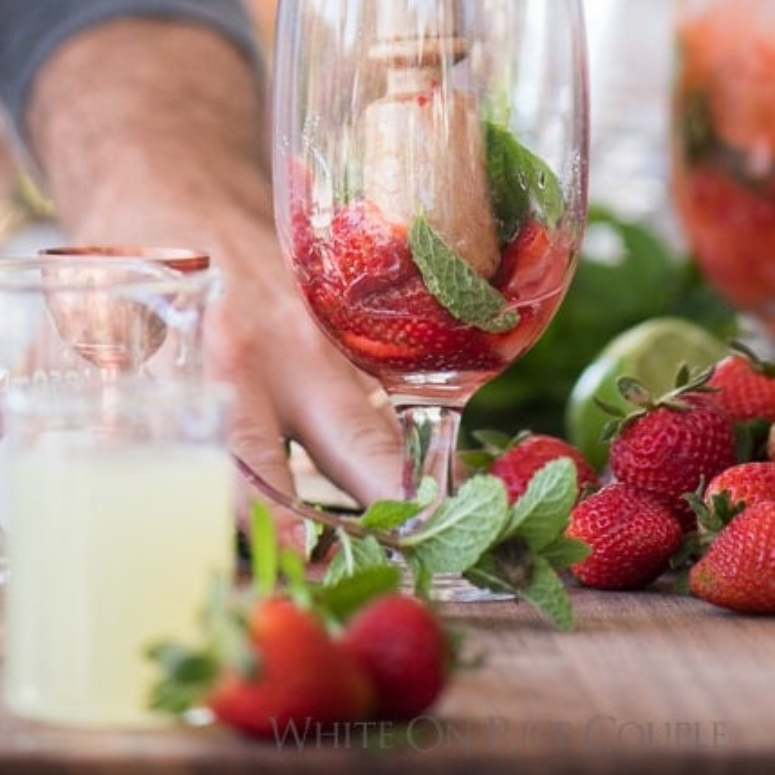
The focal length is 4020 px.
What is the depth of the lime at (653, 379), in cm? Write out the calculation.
Edges: (572, 444), (700, 326)
Actual size: about 5.8 cm
Apparent size = sqrt((700 - 572)^2 + (444 - 326)^2) = 174 px
Depth = focal length * actual size / apparent size = 4020 * 5.8 / 174 = 134.0 cm
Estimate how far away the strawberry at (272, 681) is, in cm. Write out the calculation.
Edges: (151, 702), (357, 657)
Actual size: about 4.6 cm
Apparent size = sqrt((357 - 151)^2 + (702 - 657)^2) = 211 px
Depth = focal length * actual size / apparent size = 4020 * 4.6 / 211 = 87.6 cm
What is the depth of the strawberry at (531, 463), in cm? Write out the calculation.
Edges: (490, 472), (589, 464)
Actual size: about 2.8 cm
Apparent size = sqrt((589 - 490)^2 + (472 - 464)^2) = 99 px
Depth = focal length * actual size / apparent size = 4020 * 2.8 / 99 = 113.7 cm
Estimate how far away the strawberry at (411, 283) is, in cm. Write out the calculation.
Edges: (293, 270), (561, 294)
Actual size: about 7.0 cm
Apparent size = sqrt((561 - 293)^2 + (294 - 270)^2) = 269 px
Depth = focal length * actual size / apparent size = 4020 * 7.0 / 269 = 104.6 cm
